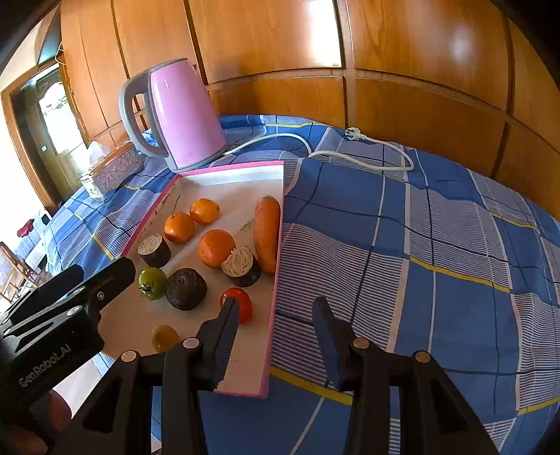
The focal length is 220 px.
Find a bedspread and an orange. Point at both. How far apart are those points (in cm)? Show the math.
Bedspread: pixel (434, 258), depth: about 19.4 cm
Orange: pixel (216, 244), depth: about 19.9 cm
Difference in the image plane: about 23.4 cm
Depth difference = 19.9 - 19.4 = 0.5 cm
Distance = sqrt(difference in the image plane^2 + depth difference^2) = sqrt(23.4^2 + 0.5^2) = 23.4 cm
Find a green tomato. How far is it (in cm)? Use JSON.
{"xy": [152, 280], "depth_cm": 18.3}
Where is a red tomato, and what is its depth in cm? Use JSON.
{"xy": [245, 307], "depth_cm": 16.6}
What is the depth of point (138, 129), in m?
0.29
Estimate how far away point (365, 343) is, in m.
0.07
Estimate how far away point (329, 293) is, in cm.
18.7
